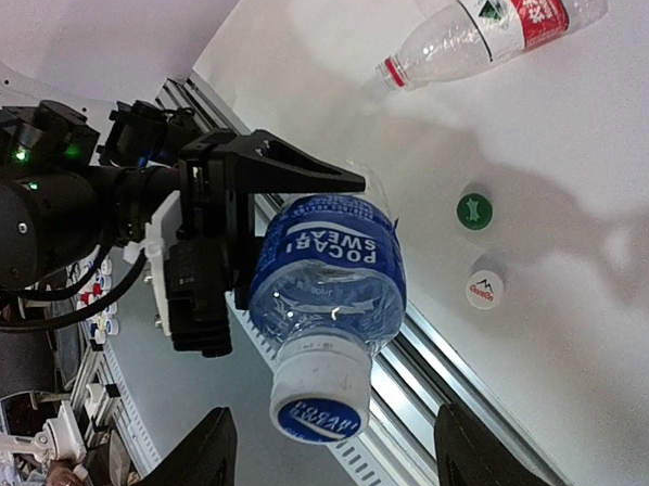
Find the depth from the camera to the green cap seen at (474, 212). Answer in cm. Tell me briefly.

About 28.6cm.

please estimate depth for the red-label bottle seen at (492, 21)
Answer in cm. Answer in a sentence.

It's 24.5cm away.

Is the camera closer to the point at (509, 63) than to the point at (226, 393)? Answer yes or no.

Yes

